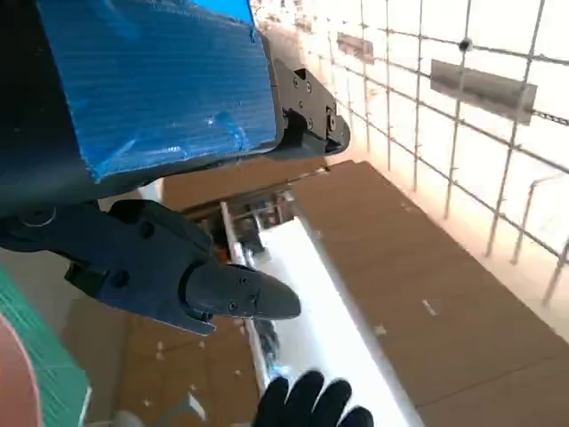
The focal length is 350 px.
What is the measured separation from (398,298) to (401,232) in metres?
0.609

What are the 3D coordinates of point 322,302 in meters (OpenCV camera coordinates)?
(0.263, 0.582, 2.357)

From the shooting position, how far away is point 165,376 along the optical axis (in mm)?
1936

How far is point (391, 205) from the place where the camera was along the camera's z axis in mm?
2841

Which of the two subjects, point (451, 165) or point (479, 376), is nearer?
point (479, 376)

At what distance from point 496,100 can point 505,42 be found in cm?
39.3

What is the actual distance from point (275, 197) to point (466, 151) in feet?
5.853

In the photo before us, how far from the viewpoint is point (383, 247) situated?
8.133 ft

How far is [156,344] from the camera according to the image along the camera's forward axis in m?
2.134

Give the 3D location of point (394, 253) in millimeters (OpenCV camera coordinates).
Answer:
(768, 264, 2411)

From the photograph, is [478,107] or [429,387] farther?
[478,107]

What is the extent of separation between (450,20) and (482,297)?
7.237ft

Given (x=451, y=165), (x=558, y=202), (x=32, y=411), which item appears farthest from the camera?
(x=451, y=165)

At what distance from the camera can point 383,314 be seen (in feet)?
6.762

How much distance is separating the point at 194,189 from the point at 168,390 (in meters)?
2.286

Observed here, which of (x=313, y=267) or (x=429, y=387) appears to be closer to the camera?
(x=429, y=387)

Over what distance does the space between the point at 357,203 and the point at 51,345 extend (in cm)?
268.5

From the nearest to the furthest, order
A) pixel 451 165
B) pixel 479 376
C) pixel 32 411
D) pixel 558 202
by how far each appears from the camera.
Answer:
pixel 32 411, pixel 479 376, pixel 558 202, pixel 451 165

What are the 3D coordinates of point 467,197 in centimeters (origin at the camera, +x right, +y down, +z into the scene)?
(158.8, -16.2, 299.4)

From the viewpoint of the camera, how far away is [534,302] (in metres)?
2.173

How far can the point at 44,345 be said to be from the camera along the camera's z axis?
17.83 inches

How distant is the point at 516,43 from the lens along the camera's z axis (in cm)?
235.2

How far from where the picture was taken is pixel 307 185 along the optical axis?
3371mm
